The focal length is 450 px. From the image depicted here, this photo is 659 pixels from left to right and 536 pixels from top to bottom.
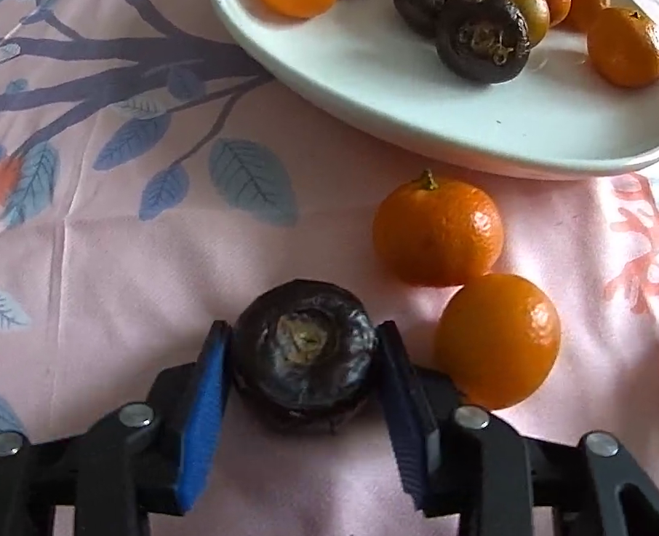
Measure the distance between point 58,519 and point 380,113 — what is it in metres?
0.152

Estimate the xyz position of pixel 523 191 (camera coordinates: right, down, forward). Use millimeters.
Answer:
(74, -27, 158)

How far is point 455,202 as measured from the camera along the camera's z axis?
0.118 metres

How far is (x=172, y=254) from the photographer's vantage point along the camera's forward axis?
0.137 metres

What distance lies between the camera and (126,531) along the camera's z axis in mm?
52

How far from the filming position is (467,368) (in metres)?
0.109

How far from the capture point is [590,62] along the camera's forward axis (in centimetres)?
19.5

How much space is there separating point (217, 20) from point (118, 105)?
7.1cm

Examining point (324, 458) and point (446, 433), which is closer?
point (446, 433)

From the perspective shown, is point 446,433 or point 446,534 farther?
point 446,534

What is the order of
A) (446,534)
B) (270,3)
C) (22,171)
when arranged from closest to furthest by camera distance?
(446,534)
(22,171)
(270,3)

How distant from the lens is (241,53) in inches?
7.22

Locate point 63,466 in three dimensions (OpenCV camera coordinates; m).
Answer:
(-0.050, 0.040, 0.069)

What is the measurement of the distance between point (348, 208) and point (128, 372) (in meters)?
0.088

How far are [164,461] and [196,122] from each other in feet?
0.434

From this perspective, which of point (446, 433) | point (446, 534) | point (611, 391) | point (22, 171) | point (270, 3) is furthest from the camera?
point (270, 3)

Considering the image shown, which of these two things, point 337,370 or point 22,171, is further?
point 22,171

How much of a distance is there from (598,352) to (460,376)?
0.061 m

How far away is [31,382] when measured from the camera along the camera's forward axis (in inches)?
4.43

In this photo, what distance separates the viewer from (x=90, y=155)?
0.504 feet

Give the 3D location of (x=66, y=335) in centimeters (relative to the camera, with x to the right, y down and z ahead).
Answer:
(-8.1, 2.3, 12.1)

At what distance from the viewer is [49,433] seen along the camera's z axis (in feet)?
0.348

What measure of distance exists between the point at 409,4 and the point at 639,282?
156 millimetres
